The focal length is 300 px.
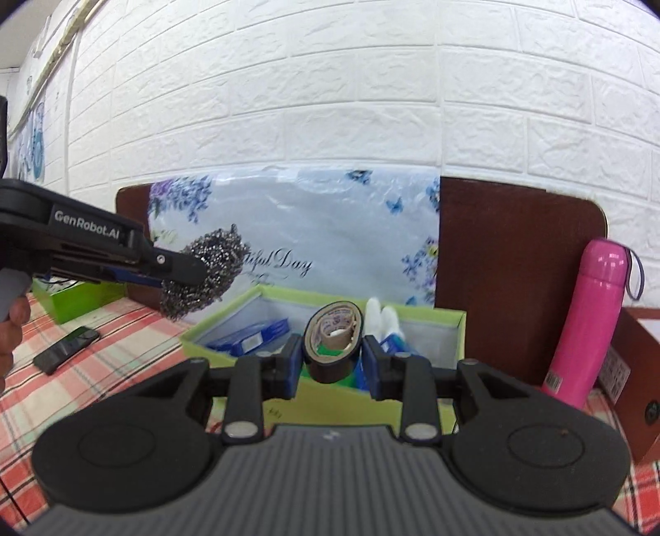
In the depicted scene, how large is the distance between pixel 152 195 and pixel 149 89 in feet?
0.744

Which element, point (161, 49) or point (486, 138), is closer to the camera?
point (486, 138)

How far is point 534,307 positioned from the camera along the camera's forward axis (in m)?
0.304

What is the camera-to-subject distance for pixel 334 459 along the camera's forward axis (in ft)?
0.159

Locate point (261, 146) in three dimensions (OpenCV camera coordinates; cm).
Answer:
(-9.9, -17.1, 40.7)

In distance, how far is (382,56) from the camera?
31.2 cm

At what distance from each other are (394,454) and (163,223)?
1.791ft

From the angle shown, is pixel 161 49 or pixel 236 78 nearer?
pixel 236 78

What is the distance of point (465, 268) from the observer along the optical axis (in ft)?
1.073

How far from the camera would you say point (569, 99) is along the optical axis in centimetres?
24.0

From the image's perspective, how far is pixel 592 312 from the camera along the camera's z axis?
22.7 cm

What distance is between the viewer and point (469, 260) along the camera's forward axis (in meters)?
0.324

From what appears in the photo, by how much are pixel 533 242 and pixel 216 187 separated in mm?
427

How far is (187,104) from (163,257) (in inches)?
16.97

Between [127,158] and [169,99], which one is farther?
[127,158]

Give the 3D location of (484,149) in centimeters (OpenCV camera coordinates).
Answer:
(17.6, -13.5, 30.4)

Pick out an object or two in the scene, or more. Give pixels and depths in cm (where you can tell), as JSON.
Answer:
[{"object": "scourer", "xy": [222, 260], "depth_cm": 20.8}, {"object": "black tape roll", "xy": [332, 344], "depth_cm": 13.9}, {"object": "pink flask", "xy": [590, 313], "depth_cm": 22.9}, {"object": "brown box", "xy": [635, 371]}, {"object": "phone", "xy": [66, 349]}]

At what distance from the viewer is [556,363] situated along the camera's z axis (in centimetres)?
26.1
